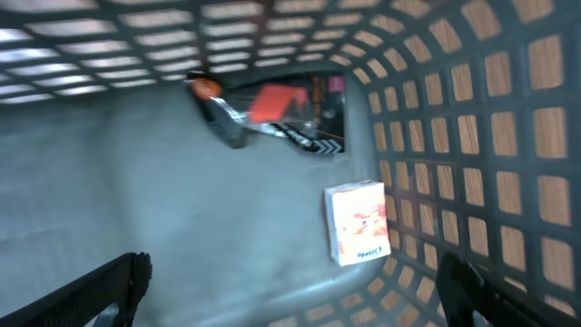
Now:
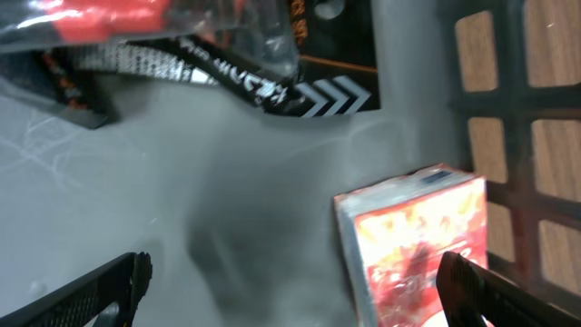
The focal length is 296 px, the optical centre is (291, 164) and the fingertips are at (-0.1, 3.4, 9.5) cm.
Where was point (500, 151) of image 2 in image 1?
[389, 173]
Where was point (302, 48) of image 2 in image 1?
[317, 127]
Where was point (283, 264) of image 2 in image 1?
[299, 219]
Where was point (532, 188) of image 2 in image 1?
[399, 188]
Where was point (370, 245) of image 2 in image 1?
[338, 204]
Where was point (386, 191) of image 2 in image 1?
[346, 186]
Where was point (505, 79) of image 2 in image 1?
[388, 146]
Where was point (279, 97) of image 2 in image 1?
[308, 144]
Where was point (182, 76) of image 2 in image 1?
[273, 133]
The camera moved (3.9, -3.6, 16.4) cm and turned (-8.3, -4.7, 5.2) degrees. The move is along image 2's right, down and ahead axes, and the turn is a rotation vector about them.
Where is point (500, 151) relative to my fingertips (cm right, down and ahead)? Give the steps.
In image 1: (389, 173)
Lens distortion: small
Without the rotation = (389, 173) rotated by (8.3, 4.7, -5.2) degrees = (416, 119)
Parallax in x = 416 - 500 = -84 px
Pixels from centre = 416 - 291 = 125 px
Depth = (focal length * move right - pixels from centre * move ahead) / parallax = (296 * 3.9 - 125 * 16.4) / (-84) = (1154.4 - 2050) / (-84) = -895.6 / (-84) = 10.7 cm
Right of the camera = (x - centre x) * depth / focal length = (500 - 291) * 10.7 / 296 = 7.6 cm
Down from the camera = (y - centre y) * depth / focal length = (151 - 164) * 10.7 / 296 = -0.5 cm
Offset = (right, down, depth) - fingertips = (7.6, -0.5, 10.7) - (-0.1, 3.4, 9.5) = (7.7, -3.9, 1.2) cm
Would closing now pinch that exact spot? no
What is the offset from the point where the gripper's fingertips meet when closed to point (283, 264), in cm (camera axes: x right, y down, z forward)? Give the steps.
In image 1: (299, 219)
Lens distortion: small
Without the rotation = (299, 219) rotated by (8.3, 4.7, -5.2) degrees = (326, 174)
Parallax in y = 174 - 264 = -90 px
Pixels from centre = 174 - 164 = 10 px
Depth = (focal length * move down - pixels from centre * move ahead) / parallax = (296 * (-3.6) - 10 * 16.4) / (-90) = (-1065.6 - 164) / (-90) = -1229.6 / (-90) = 13.7 cm
Right of the camera = (x - centre x) * depth / focal length = (283 - 291) * 13.7 / 296 = -0.4 cm
Down from the camera = (y - centre y) * depth / focal length = (264 - 164) * 13.7 / 296 = 4.6 cm
Offset = (right, down, depth) - fingertips = (-0.4, 4.6, 13.7) - (-0.1, 3.4, 9.5) = (-0.3, 1.2, 4.2) cm
Would closing now pinch that exact spot? no
